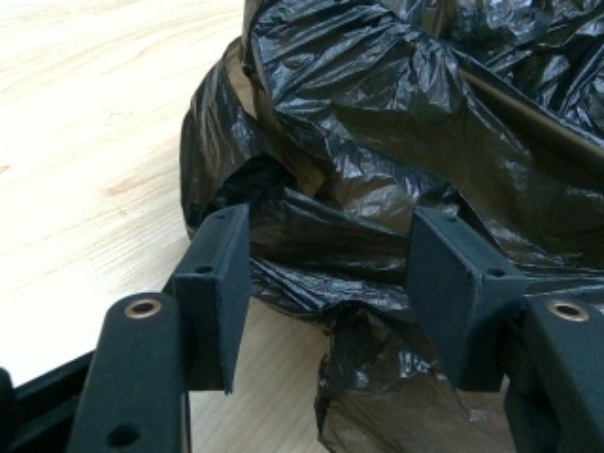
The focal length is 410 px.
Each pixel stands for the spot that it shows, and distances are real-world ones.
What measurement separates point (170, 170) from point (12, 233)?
94mm

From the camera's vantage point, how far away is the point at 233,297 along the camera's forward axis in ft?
0.273

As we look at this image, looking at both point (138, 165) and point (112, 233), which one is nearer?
point (112, 233)

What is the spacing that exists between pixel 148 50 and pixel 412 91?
0.270 metres

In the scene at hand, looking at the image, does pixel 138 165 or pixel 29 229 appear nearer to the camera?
pixel 29 229

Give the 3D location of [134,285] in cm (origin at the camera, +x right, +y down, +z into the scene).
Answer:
(-8.7, 3.1, 21.1)

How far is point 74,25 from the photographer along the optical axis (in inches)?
13.29

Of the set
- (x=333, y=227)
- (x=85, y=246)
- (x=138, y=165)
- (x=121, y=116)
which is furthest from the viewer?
(x=121, y=116)

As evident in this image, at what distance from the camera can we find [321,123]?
133 mm

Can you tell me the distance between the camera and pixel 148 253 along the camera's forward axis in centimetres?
22.4

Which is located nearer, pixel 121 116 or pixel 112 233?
pixel 112 233

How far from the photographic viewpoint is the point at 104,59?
0.318 meters

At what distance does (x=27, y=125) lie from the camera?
26.5 cm

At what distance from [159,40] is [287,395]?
0.998 feet

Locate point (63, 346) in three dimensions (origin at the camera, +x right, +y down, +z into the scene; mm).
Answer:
(-112, 56, 188)

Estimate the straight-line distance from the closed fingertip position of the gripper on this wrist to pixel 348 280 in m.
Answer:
0.024

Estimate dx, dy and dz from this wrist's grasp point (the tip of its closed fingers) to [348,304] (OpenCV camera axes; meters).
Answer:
(0.007, 0.016, 0.011)

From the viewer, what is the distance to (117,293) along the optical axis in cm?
20.7

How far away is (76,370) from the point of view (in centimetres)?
6.5

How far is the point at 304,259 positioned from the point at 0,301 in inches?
6.37

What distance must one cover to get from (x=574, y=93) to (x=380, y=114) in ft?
0.339

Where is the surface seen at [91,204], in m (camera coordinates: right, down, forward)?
(-0.123, -0.013, 0.236)

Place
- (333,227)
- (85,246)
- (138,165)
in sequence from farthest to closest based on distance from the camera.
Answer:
1. (138,165)
2. (85,246)
3. (333,227)

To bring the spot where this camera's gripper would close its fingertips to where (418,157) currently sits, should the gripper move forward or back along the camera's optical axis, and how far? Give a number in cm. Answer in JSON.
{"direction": "forward", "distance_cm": 3.5}

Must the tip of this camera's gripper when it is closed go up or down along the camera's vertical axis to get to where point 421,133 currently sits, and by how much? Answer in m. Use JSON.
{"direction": "up", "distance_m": 0.041}

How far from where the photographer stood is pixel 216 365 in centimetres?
7.7
